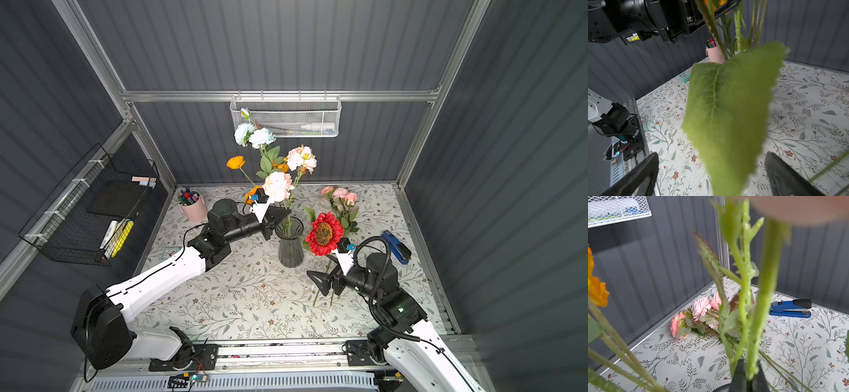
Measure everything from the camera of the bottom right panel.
In this image, the depth of the spot at pixel x=661, y=256 is roughly 567 mm.
Depth-wise, of the blue stapler at x=790, y=309 and the spot at pixel x=800, y=376, the nearer is the spot at pixel x=800, y=376.
The direct distance between the blue stapler at x=790, y=309 and the spot at pixel x=652, y=236 works out to 513 mm.
The spot at pixel x=836, y=246 is at a depth of 480 mm.
Relative to the camera, the spot at pixel x=652, y=236 sits at a depth of 521 mm.
